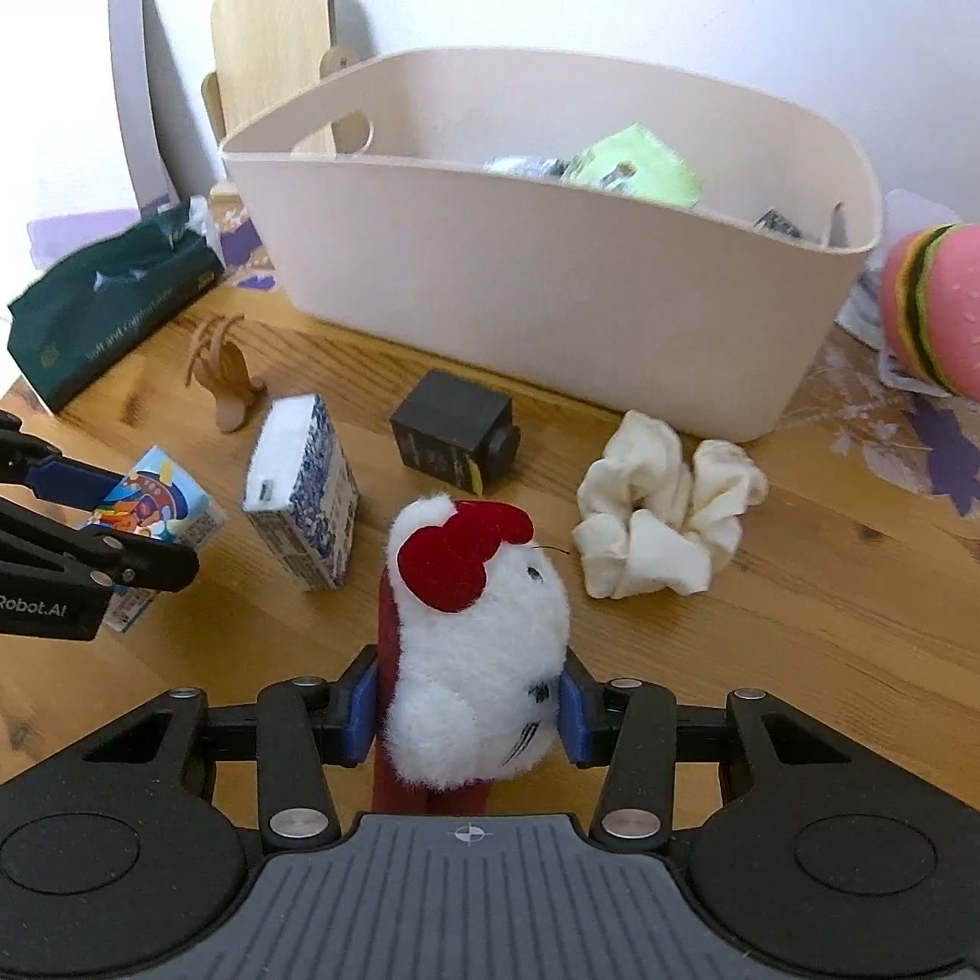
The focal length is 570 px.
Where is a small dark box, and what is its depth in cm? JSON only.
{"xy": [454, 430], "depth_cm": 19.9}
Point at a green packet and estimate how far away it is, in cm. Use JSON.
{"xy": [114, 290], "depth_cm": 27.3}
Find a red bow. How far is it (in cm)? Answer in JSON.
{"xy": [441, 559], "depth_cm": 10.6}
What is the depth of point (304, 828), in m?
0.056
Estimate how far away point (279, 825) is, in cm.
5.6
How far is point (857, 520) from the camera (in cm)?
19.8
